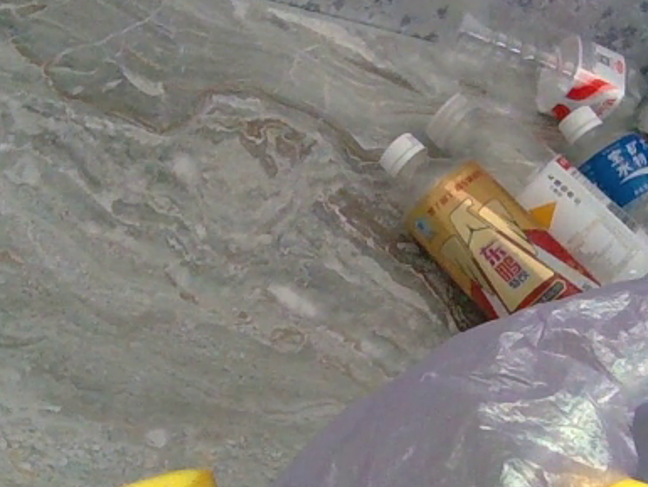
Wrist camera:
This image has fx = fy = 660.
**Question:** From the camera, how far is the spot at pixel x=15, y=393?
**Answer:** I'd estimate 13.2in.

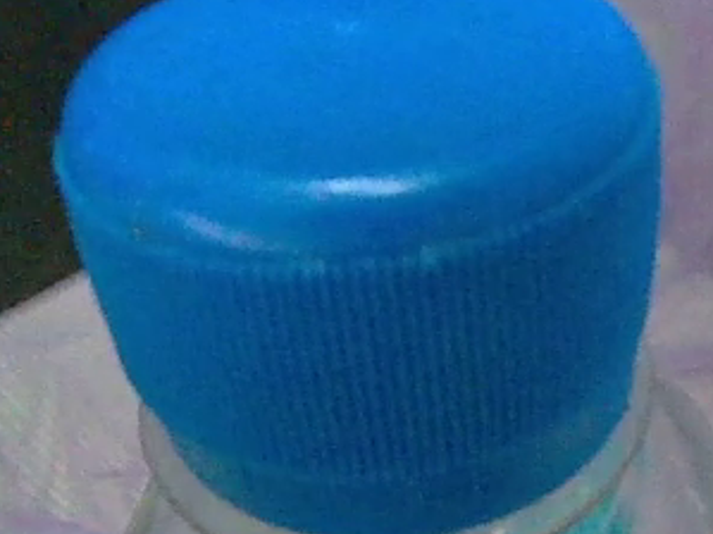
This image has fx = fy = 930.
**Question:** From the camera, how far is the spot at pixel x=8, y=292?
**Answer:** I'd estimate 3.8in.

